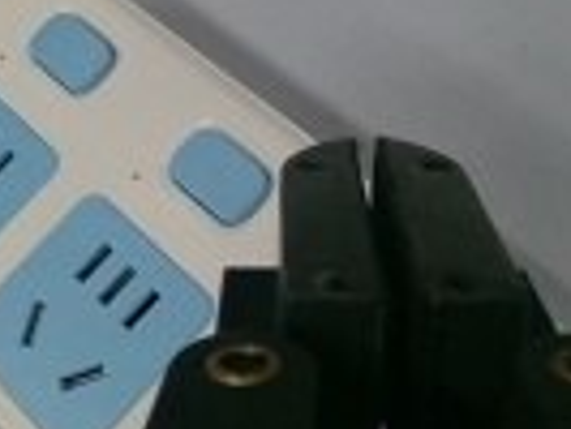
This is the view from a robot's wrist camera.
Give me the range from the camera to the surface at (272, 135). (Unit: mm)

158 millimeters

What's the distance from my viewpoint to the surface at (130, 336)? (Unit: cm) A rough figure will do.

15 centimeters

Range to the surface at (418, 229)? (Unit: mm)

87 millimeters

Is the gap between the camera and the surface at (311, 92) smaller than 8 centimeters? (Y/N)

N

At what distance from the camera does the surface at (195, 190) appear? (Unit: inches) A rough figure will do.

6 inches

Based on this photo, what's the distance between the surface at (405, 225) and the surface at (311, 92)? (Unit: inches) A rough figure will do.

4 inches

